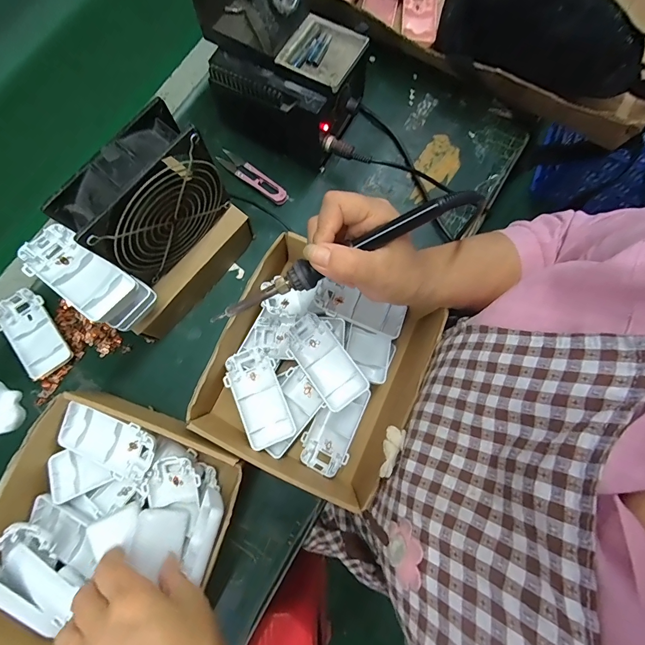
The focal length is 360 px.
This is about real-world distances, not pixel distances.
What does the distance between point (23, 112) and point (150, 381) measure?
43.3cm

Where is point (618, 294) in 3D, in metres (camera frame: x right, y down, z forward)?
(0.176, -0.017, 0.219)

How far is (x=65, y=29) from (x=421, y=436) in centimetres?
69.6

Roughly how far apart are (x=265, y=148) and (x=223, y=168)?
0.06 meters

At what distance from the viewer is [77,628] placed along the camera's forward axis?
242 mm

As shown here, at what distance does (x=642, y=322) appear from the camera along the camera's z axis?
213 mm

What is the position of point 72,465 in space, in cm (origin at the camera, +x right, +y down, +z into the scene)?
(-23.8, 13.6, 33.6)

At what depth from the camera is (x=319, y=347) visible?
0.37 m

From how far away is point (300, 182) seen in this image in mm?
442

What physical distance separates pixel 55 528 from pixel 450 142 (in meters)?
0.61

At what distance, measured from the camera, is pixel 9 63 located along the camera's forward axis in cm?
47.4

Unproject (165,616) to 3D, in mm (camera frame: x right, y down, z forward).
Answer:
(-102, 189, 233)

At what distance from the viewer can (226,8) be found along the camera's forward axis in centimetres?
37.8

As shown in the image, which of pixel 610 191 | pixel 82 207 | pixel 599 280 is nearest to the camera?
pixel 599 280

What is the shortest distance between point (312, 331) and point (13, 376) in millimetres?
330

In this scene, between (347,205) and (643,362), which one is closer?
(643,362)

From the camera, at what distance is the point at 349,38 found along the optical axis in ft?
1.18

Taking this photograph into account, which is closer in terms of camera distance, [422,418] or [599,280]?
[599,280]

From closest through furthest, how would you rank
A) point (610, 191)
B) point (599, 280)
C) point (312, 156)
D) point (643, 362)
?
point (643, 362), point (599, 280), point (312, 156), point (610, 191)

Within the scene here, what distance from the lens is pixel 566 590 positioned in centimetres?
17.6

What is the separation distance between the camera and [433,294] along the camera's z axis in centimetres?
31.5

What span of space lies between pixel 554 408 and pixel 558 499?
0.05 m

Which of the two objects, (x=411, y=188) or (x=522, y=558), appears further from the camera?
(x=411, y=188)
